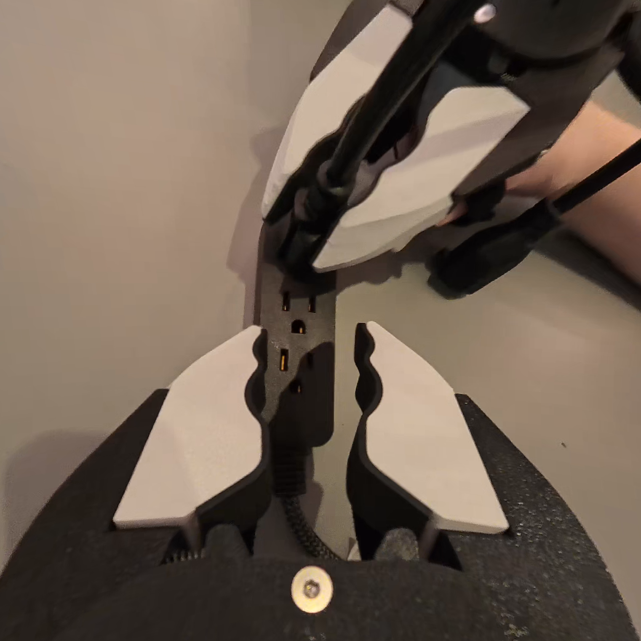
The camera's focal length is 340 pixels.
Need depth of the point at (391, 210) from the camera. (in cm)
13.0 centimetres
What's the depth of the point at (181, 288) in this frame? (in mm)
174 millimetres
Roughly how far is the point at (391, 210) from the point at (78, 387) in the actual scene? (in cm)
15.3 centimetres
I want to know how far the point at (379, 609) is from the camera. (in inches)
1.7 inches
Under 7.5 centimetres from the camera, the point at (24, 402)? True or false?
False
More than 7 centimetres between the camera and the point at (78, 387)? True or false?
True
